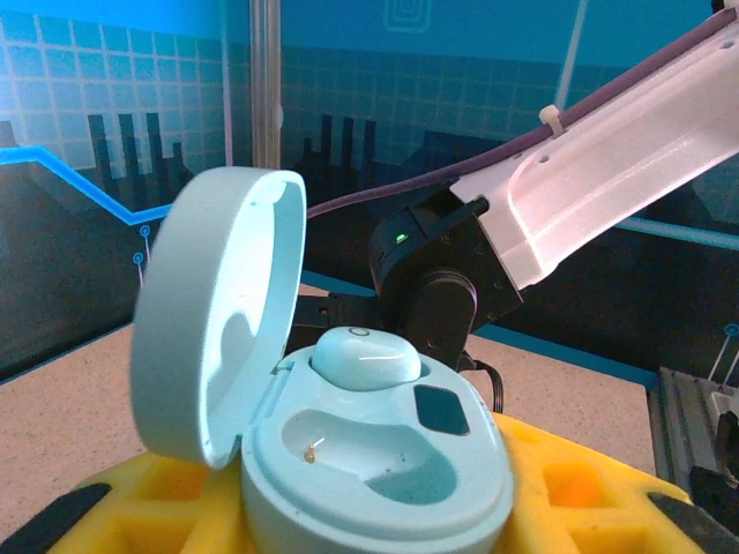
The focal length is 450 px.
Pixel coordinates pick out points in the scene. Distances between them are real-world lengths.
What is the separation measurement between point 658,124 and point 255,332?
0.208 m

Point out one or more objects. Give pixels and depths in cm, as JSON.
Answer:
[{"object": "pale blue-white earbud", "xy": [364, 358], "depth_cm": 8.1}, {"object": "charging case", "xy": [456, 462], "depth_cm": 6.1}]

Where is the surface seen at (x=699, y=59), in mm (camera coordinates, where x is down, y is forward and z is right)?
(-97, 199, 147)

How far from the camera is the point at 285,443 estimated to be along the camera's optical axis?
0.063m

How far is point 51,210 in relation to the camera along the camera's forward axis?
55.8 cm

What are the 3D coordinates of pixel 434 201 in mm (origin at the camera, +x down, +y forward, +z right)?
(-42, 253, 37)

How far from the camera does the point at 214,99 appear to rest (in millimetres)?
736

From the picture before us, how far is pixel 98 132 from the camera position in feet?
1.919

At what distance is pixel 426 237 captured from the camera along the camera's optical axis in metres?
0.218

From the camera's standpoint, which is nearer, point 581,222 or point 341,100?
point 581,222

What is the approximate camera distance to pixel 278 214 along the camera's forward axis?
3.28 inches

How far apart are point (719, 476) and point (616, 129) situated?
1.498 ft

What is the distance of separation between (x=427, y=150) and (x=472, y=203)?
539mm

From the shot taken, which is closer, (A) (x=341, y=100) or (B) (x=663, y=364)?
(B) (x=663, y=364)

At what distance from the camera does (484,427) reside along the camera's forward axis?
0.234 ft

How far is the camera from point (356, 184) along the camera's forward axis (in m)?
0.804

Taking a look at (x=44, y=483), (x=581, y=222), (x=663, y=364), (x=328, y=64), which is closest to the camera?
(x=581, y=222)

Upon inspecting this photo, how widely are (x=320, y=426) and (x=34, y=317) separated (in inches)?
25.96
